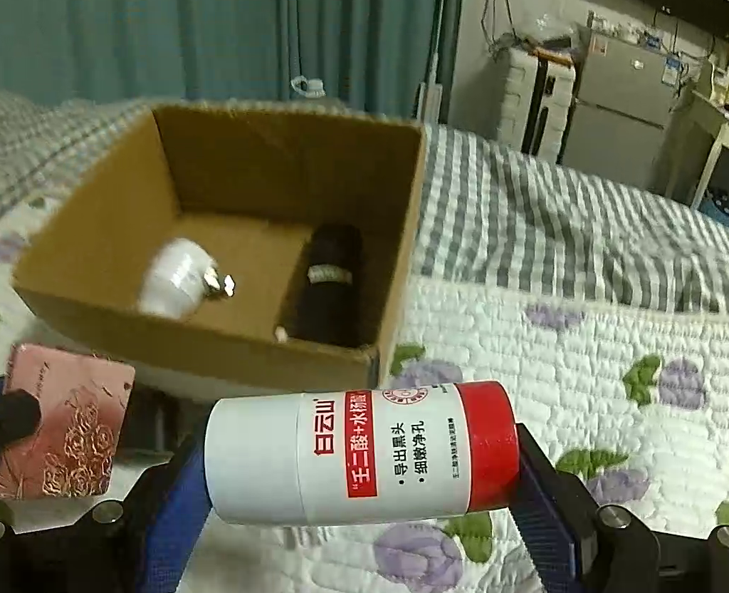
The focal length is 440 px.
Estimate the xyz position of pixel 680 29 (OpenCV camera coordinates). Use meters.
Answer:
(1.425, -1.217, 1.317)

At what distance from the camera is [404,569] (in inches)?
7.73

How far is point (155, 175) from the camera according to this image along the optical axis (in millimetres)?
328

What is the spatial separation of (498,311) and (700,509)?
7.98 inches

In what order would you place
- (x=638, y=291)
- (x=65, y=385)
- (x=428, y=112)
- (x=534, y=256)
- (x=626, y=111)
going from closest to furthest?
(x=65, y=385), (x=638, y=291), (x=534, y=256), (x=626, y=111), (x=428, y=112)

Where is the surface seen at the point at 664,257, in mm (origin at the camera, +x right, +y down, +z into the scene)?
(262, -36, 318)

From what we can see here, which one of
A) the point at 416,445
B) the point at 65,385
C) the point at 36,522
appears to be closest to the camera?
the point at 416,445

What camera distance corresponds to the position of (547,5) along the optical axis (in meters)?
1.528

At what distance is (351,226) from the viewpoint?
0.362 m

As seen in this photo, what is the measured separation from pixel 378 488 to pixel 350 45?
2297mm

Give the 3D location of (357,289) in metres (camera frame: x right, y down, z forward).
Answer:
(-0.005, -0.005, 0.299)

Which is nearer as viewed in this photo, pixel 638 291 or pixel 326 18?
pixel 638 291

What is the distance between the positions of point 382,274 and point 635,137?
66.38 inches

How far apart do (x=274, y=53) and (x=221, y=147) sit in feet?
6.910

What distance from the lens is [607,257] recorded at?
325 millimetres

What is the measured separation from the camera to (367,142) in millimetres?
303

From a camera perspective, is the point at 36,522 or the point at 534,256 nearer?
the point at 36,522

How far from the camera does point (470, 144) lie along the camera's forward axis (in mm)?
478

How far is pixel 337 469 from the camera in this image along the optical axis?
0.093 meters

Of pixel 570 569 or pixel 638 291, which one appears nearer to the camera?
pixel 570 569

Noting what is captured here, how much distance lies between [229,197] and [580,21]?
1949 millimetres

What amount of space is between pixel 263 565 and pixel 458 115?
2.181 m

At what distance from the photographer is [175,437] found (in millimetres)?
250
